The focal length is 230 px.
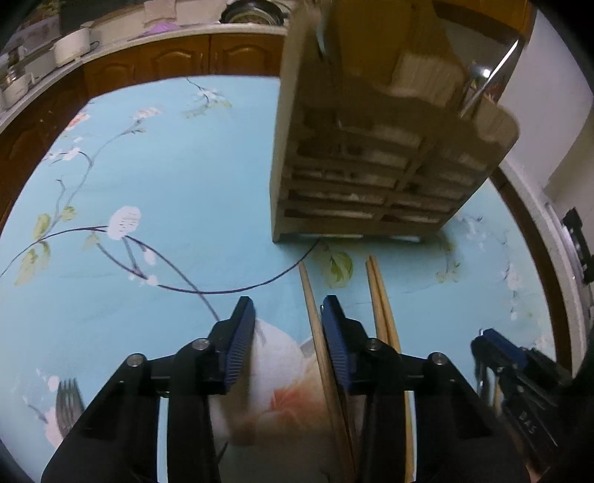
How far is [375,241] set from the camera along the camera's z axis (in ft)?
0.56

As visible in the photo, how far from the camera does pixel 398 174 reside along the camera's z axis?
111 millimetres

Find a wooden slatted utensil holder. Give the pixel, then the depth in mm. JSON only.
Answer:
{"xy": [371, 156], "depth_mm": 100}

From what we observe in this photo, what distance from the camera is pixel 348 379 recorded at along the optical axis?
6.8cm

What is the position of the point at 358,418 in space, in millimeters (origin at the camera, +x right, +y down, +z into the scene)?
(43, 103, 102)

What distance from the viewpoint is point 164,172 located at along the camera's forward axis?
0.575 feet

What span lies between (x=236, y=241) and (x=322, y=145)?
86 mm

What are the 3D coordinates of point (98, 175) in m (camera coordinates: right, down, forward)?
(-0.186, -0.068, 0.163)

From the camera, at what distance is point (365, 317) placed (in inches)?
5.38

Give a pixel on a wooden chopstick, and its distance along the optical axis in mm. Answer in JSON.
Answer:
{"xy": [316, 327], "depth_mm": 129}

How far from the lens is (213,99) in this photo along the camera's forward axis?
10.17 inches

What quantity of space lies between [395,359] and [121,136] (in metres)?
0.32

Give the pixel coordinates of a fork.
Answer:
(69, 405)

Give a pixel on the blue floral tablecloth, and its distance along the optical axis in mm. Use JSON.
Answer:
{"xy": [167, 167], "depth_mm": 179}

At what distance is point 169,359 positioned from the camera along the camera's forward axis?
7.5 cm

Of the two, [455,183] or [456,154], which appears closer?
[456,154]

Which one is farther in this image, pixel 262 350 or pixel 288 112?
pixel 262 350

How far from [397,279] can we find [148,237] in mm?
184

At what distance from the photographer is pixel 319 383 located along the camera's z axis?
0.367 ft

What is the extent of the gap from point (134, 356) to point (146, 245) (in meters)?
0.09

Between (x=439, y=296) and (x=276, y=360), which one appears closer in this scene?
(x=276, y=360)
